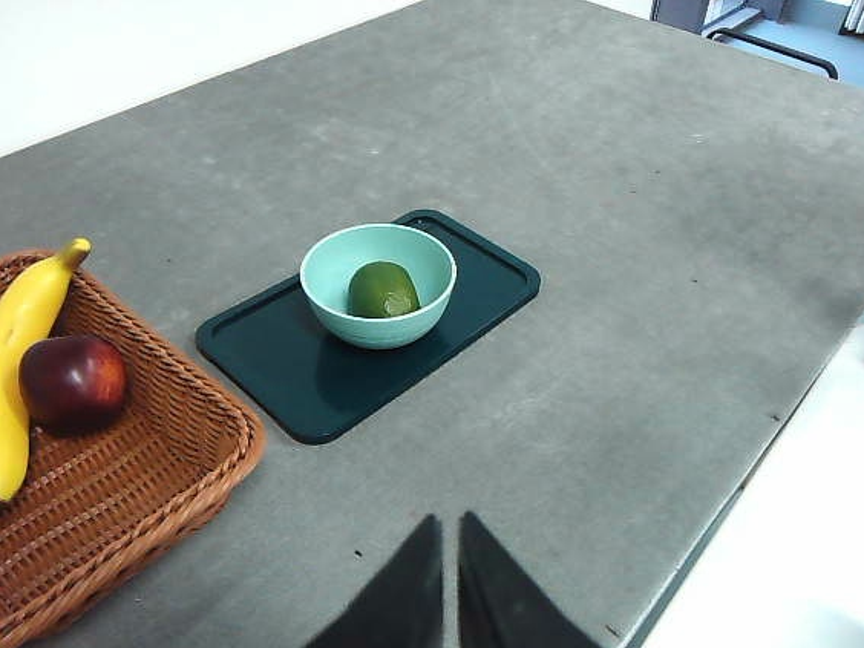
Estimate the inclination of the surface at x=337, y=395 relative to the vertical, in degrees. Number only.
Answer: 88
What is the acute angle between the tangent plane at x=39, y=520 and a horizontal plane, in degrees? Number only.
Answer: 2
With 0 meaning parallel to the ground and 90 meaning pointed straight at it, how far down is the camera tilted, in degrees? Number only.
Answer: 43
